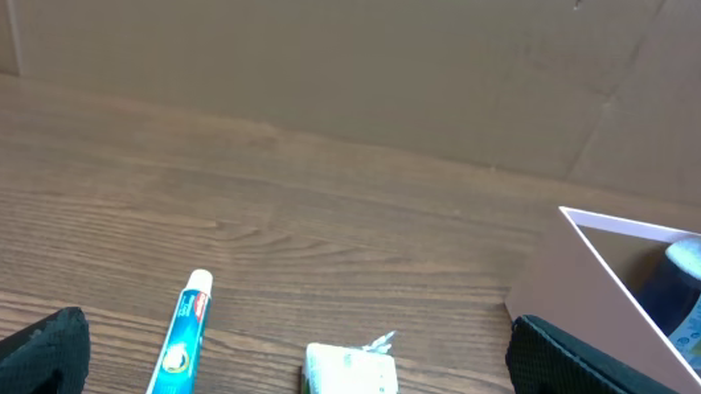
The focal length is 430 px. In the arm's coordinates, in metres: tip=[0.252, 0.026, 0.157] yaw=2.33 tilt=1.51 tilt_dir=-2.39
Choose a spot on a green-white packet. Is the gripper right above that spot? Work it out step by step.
Green-white packet: at (348, 386)
Where the gripper would land: below the picture
Error right in the picture ≈ 0.055 m
Error up in the picture ≈ 0.088 m
Picture right, in the arm's axes = (cos(yaw), sin(yaw)) = (cos(2.33), sin(2.33)) = (-0.688, 0.725)
Picture up, in the arm's axes = (-sin(yaw), cos(yaw)) = (-0.725, -0.688)
Move = error right × picture right + error up × picture up = 0.055 × (-0.688, 0.725) + 0.088 × (-0.725, -0.688) = (-0.102, -0.021) m
New position = tip + move = (0.252, 0.026) + (-0.102, -0.021) = (0.150, 0.005) m
Distance to move = √((-0.102)² + (-0.021)²) = 0.104 m
Lined up (within 0.02 m)? 0.104 ≥ 0.02, so no
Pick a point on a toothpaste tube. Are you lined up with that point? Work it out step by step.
Toothpaste tube: at (172, 384)
Where the gripper would land: below the picture
Error right in the picture ≈ -0.044 m
Error up in the picture ≈ 0.086 m
Picture right, in the arm's axes = (cos(yaw), sin(yaw)) = (cos(2.33), sin(2.33)) = (-0.688, 0.725)
Picture up, in the arm's axes = (-sin(yaw), cos(yaw)) = (-0.725, -0.688)
Move = error right × picture right + error up × picture up = -0.044 × (-0.688, 0.725) + 0.086 × (-0.725, -0.688) = (-0.032, -0.091) m
New position = tip + move = (0.252, 0.026) + (-0.032, -0.091) = (0.220, -0.065) m
Distance to move = √((-0.032)² + (-0.091)²) = 0.096 m
Lined up (within 0.02 m)? 0.096 ≥ 0.02, so no
